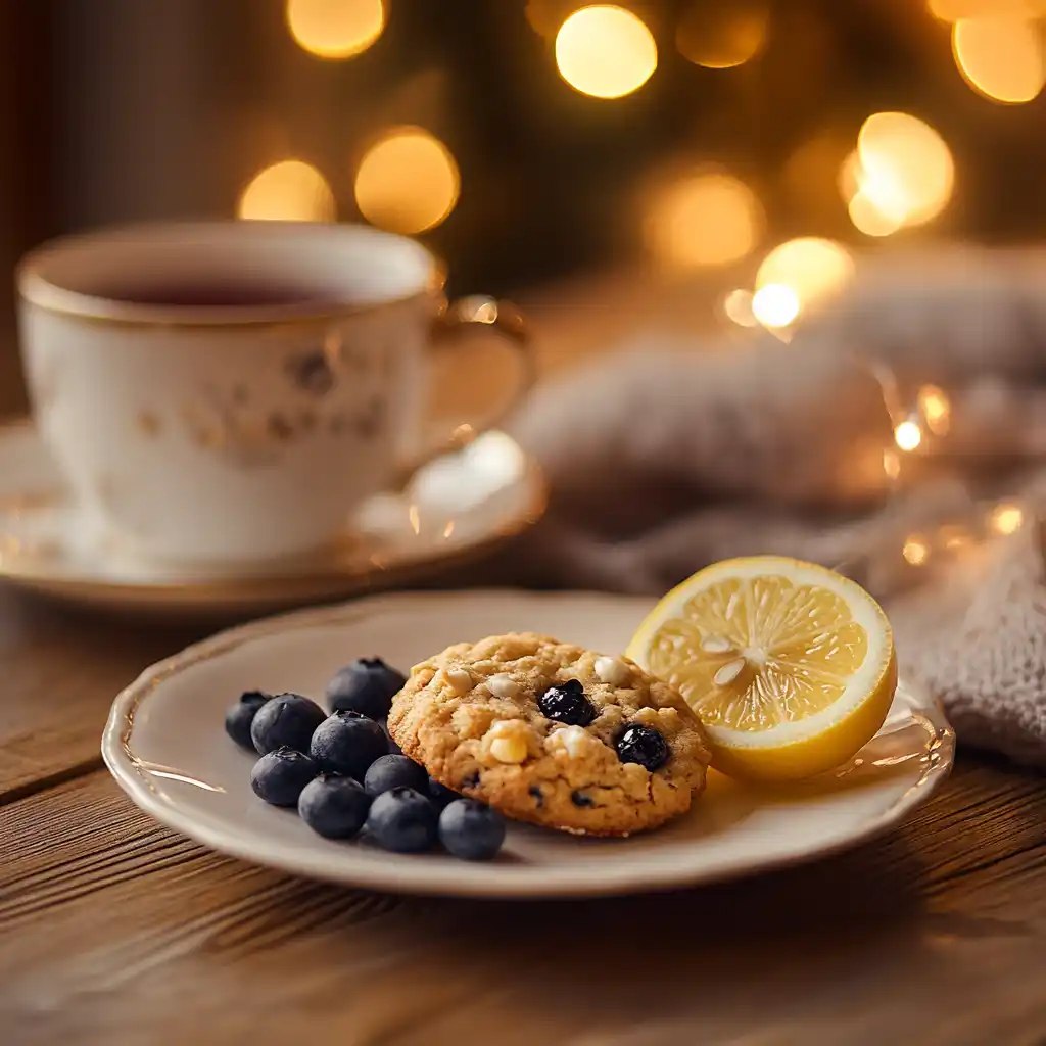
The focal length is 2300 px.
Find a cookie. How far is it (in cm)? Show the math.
Pixel: (552, 733)
Edges: (397, 696), (702, 771)
Size in pixels = sqrt((702 - 397)^2 + (771 - 696)^2) = 314 px
Real size: about 6.3 cm
Depth = focal length * real size / size in pixels = 2300 * 6.3 / 314 = 46.1 cm
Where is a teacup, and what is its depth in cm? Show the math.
Pixel: (235, 377)
Edges: (31, 393), (528, 360)
Size in pixels = sqrt((528 - 31)^2 + (393 - 360)^2) = 498 px
Real size: about 13.2 cm
Depth = focal length * real size / size in pixels = 2300 * 13.2 / 498 = 61.0 cm
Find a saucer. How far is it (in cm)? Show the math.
Pixel: (534, 861)
Edges: (107, 723), (917, 804)
Size in pixels = sqrt((917 - 107)^2 + (804 - 723)^2) = 814 px
Real size: about 16.6 cm
Depth = focal length * real size / size in pixels = 2300 * 16.6 / 814 = 46.9 cm
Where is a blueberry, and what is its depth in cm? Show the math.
Pixel: (365, 687)
Edges: (327, 696), (406, 679)
Size in pixels = sqrt((406 - 327)^2 + (696 - 679)^2) = 81 px
Real size: about 1.8 cm
Depth = focal length * real size / size in pixels = 2300 * 1.8 / 81 = 51.1 cm
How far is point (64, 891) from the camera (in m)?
0.457
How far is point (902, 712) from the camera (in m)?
0.496
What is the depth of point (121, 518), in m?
0.613
